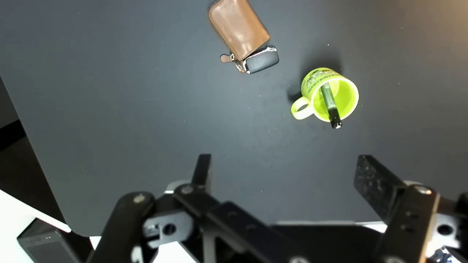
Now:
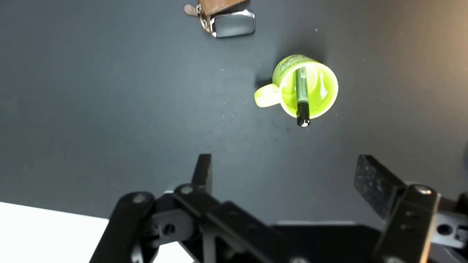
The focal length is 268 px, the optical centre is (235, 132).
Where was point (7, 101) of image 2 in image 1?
[104, 158]
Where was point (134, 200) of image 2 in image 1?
on the gripper
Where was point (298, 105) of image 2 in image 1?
[329, 111]
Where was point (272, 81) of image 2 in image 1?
[302, 94]
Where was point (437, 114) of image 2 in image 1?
[453, 84]
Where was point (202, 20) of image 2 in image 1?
[237, 65]
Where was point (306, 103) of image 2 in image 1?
[335, 109]
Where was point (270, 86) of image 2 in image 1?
[301, 99]
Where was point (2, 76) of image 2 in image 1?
[98, 141]
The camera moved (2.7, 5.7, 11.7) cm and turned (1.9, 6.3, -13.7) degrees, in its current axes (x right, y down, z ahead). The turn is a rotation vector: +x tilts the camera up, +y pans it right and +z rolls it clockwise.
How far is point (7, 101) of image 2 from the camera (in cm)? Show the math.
In image 1: (104, 158)
Lens distortion: small
Without the rotation = (104, 158) rotated by (-1.9, -6.3, 13.7) degrees = (61, 131)
Parallax in x = 61 − 7 = 54 px
Pixels from centre = 61 − 235 = -174 px
Depth = (focal length × move right − pixels from centre × move ahead) ÷ parallax = (268 × 2.7 − (-174) × 11.7) ÷ 54 = (723.6 − (-2035.8)) ÷ 54 = 2759.4 ÷ 54 = 51.1 cm
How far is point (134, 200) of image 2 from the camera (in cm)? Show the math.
In image 1: it moves with the camera, so can't triangulate
Estimated depth ≈ 10.4 cm
